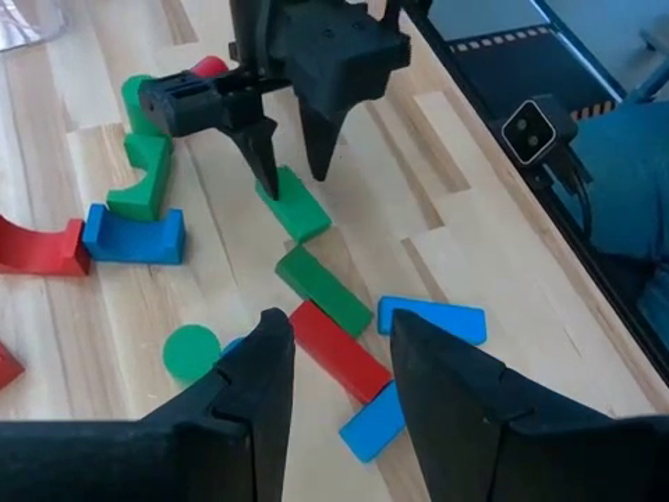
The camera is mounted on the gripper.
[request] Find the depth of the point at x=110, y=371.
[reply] 273 mm
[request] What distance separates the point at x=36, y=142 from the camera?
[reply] 334 mm
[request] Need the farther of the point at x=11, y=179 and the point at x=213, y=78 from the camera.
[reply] the point at x=11, y=179
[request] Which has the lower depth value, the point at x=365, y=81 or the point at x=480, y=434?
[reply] the point at x=480, y=434
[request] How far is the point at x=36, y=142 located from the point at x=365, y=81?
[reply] 266 mm
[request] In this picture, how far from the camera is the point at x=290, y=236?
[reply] 343 mm
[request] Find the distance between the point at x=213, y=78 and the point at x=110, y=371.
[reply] 190 mm
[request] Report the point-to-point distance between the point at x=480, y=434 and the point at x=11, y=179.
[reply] 370 mm
